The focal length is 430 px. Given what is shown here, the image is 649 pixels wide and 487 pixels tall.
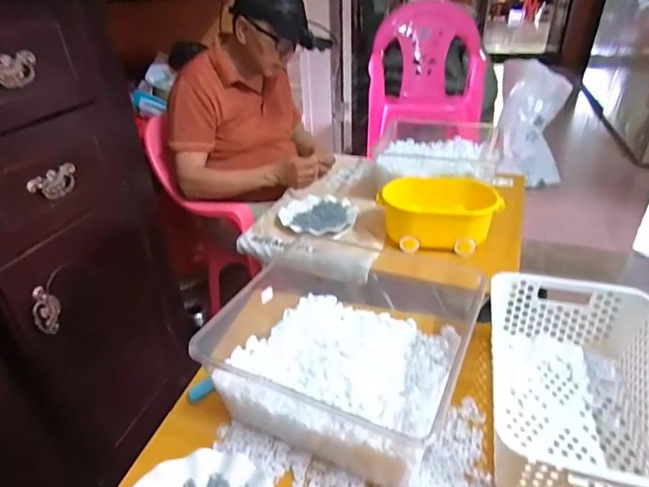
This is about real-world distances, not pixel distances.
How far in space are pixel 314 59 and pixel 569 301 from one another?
7.182 ft

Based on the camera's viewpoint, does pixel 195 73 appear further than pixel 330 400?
Yes

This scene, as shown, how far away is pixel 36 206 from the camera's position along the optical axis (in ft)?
2.205

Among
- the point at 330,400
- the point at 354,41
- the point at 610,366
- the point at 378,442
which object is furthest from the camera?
the point at 354,41

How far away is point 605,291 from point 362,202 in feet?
1.919

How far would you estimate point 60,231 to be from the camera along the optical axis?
72.3cm

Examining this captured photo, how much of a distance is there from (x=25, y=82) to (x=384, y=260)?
0.675 m

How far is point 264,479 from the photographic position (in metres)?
0.502

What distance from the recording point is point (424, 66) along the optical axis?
2.512 metres

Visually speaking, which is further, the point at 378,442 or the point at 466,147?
the point at 466,147

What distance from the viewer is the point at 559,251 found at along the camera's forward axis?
1667 mm

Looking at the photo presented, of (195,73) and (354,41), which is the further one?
(354,41)

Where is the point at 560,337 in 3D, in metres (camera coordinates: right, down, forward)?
(0.360, 0.144, 0.676)

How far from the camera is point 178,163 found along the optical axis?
3.812 ft

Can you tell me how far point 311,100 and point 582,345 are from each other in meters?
2.243

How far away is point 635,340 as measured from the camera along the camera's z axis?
615 millimetres

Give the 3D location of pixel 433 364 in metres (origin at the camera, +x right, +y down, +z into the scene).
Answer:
(0.156, 0.173, 0.628)

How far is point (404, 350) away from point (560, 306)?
0.796 feet

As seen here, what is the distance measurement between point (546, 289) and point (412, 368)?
236 mm

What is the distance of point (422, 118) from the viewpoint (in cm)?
218.9

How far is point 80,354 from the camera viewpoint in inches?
33.30

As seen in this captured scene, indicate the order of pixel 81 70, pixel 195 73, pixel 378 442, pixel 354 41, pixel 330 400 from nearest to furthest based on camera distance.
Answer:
pixel 378 442, pixel 330 400, pixel 81 70, pixel 195 73, pixel 354 41

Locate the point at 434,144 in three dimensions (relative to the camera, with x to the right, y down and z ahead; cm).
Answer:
(30.9, -27.7, 123.2)
